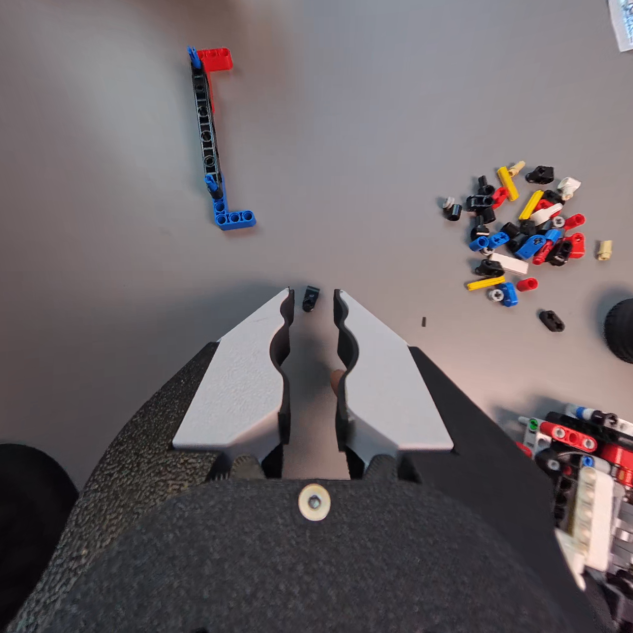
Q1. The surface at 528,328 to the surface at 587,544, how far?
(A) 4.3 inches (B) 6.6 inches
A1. A

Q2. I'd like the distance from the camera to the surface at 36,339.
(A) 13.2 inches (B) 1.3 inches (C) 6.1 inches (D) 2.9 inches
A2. C

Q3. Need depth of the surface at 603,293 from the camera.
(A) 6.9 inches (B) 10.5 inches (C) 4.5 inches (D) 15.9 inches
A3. A

